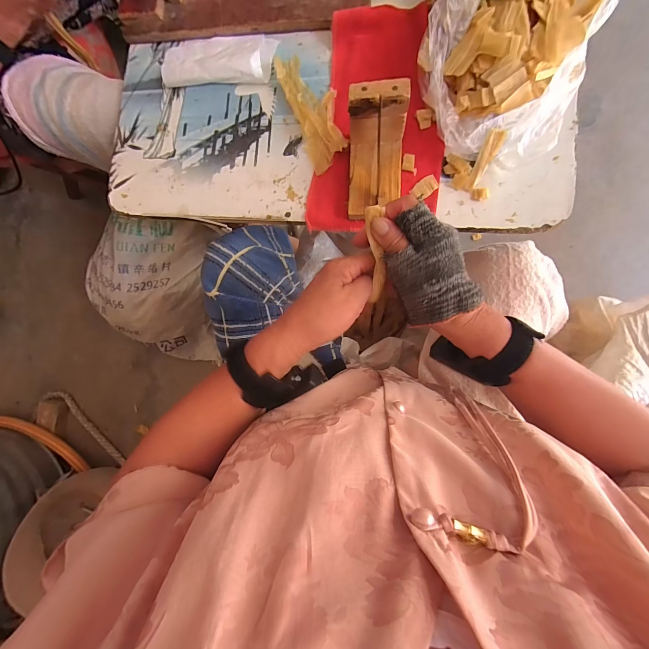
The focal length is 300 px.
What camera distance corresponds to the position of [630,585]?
14.0 cm

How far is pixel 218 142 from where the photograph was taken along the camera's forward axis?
0.402 meters

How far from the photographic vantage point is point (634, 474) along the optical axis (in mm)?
226

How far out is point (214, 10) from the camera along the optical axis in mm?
401

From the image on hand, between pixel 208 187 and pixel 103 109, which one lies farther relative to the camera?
pixel 103 109

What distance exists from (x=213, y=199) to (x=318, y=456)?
356mm

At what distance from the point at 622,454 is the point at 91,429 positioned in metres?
1.195

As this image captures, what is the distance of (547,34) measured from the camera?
0.306 meters

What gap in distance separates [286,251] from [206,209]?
0.505ft

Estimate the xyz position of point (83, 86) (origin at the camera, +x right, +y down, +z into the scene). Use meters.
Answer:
(-0.378, -0.372, 0.462)

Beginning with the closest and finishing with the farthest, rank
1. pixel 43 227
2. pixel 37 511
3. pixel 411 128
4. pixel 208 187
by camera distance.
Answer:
pixel 411 128
pixel 208 187
pixel 37 511
pixel 43 227

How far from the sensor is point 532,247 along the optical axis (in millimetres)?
378

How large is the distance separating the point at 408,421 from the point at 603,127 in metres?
1.028

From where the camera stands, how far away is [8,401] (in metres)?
0.955

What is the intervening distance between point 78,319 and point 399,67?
43.83 inches

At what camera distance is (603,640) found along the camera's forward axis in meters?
0.122

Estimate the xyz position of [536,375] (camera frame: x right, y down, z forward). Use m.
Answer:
(0.183, 0.044, 0.254)

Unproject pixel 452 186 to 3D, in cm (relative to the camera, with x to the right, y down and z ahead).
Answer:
(15.1, -16.4, 34.9)

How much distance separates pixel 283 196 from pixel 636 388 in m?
0.513

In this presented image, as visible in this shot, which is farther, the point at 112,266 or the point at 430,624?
the point at 112,266

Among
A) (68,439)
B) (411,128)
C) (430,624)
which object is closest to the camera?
(430,624)

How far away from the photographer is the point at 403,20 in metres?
0.366

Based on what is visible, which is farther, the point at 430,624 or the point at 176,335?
the point at 176,335
